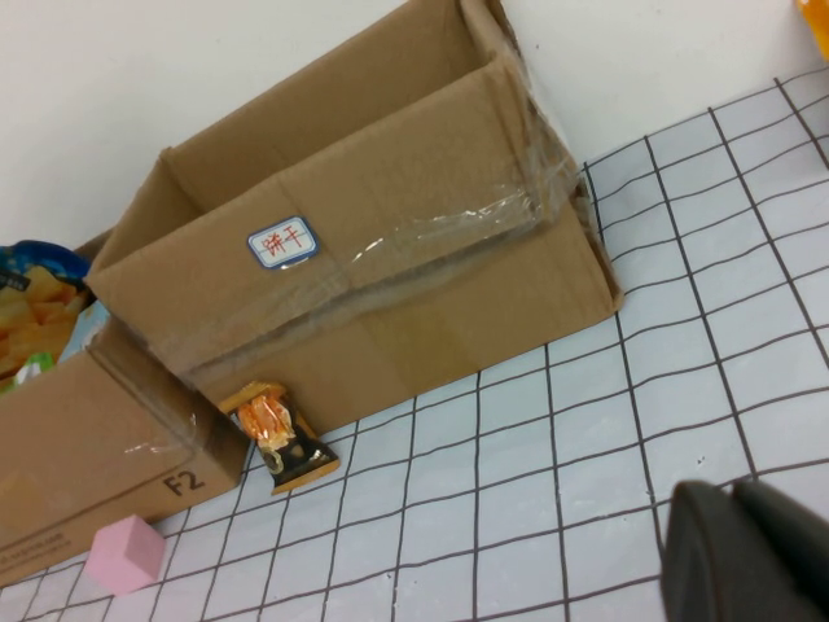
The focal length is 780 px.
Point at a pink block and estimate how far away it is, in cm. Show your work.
Location: (127, 550)
Opposite edges: (97, 532), (155, 579)
Span in pixels = √((155 − 97)² + (579 − 532)²) = 75 px
Actual span ≈ 5.4 cm
Depth = focal length × actual span ÷ span in pixels = 780 × 5.4 ÷ 75 = 56.2 cm
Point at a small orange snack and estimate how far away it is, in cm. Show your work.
Location: (298, 459)
Opposite edges: (249, 385), (309, 481)
Span in pixels = √((309 − 249)² + (481 − 385)²) = 113 px
Actual span ≈ 7.7 cm
Depth = focal length × actual span ÷ span in pixels = 780 × 7.7 ÷ 113 = 53.2 cm
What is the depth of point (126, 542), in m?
0.539
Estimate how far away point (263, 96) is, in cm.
57.9
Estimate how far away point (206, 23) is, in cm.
58.2
